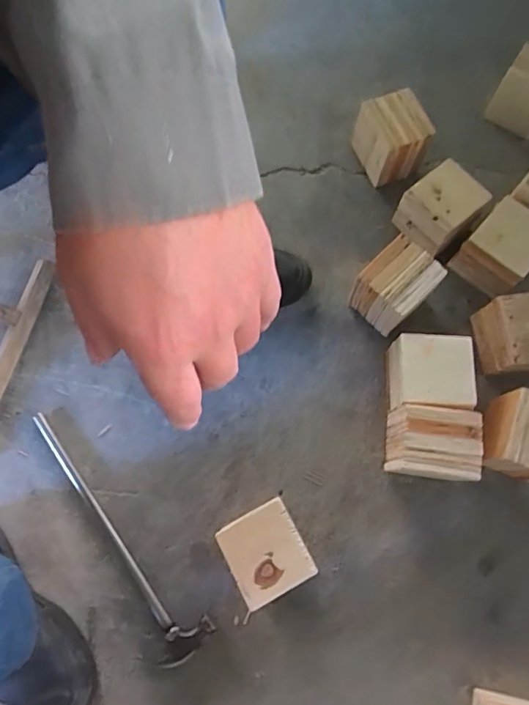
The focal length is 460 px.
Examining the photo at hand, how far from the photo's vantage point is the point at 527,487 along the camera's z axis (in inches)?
24.45

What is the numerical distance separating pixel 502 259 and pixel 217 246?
0.594m

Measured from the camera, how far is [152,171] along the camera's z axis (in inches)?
6.72

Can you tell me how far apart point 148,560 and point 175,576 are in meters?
0.041

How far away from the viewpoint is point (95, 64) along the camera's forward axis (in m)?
0.152

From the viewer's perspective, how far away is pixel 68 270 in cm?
20.1

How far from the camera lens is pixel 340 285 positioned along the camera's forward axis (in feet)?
2.376

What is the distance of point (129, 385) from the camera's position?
2.172 feet

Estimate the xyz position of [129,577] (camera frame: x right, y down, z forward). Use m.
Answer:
(-0.176, 0.292, 0.595)

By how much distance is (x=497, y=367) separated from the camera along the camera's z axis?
642mm

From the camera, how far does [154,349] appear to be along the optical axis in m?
0.199

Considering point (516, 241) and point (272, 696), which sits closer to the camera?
point (272, 696)

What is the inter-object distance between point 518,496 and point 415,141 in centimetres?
55.0

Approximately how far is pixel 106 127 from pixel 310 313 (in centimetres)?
56.1

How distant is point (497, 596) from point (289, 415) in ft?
1.179

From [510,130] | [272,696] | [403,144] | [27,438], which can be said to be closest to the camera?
[272,696]

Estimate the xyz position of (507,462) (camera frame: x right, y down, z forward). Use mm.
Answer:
(296, 133, 557)

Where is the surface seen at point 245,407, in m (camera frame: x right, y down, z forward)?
(-0.027, 0.079, 0.650)

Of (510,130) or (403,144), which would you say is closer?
(403,144)

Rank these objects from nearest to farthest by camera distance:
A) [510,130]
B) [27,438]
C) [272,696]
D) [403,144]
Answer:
[272,696], [27,438], [403,144], [510,130]

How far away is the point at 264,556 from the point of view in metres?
0.529

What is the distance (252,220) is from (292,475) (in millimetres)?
484

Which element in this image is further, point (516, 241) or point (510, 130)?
point (510, 130)
